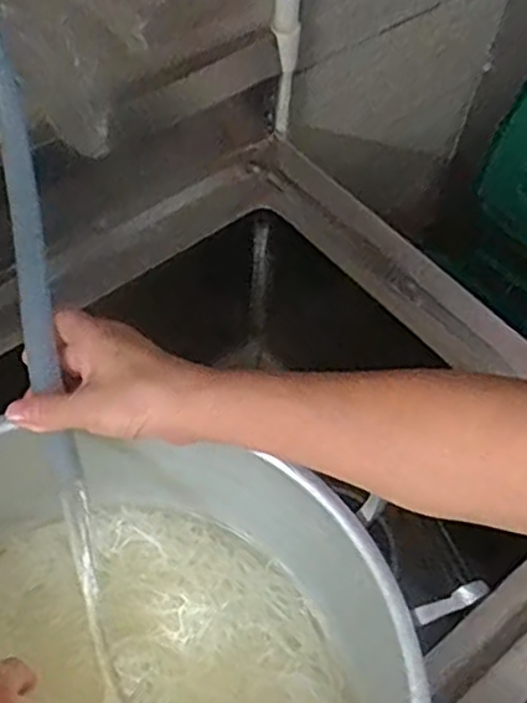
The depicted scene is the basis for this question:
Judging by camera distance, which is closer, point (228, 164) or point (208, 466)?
point (208, 466)

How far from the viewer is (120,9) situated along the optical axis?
1.937 ft

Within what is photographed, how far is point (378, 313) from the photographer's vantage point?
2.642 feet

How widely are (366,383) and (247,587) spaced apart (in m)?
0.234

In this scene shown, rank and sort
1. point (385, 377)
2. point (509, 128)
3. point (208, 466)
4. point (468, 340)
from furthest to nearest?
point (509, 128), point (468, 340), point (208, 466), point (385, 377)

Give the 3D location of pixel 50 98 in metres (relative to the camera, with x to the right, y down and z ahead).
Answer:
(-0.170, -0.201, 0.591)

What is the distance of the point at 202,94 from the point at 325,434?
0.574 meters

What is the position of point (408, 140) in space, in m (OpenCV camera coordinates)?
(0.274, -0.399, 1.437)

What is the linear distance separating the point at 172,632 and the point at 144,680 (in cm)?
3.5

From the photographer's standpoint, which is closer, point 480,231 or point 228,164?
point 228,164

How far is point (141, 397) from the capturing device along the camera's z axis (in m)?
0.399

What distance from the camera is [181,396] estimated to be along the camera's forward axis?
39.3 centimetres

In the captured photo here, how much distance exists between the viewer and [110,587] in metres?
0.511

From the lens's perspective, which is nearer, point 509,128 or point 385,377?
point 385,377

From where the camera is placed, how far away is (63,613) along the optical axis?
50.4cm

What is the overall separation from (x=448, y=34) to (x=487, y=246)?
364 millimetres

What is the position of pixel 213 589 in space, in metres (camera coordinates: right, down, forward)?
(-0.035, 0.170, 0.522)

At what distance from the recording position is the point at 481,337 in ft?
2.492

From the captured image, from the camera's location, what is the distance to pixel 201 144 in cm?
86.3

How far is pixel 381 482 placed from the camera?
369 mm

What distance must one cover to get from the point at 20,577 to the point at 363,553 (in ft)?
0.817

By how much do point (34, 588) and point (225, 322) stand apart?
0.567 m

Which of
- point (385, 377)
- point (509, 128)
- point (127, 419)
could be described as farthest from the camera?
point (509, 128)
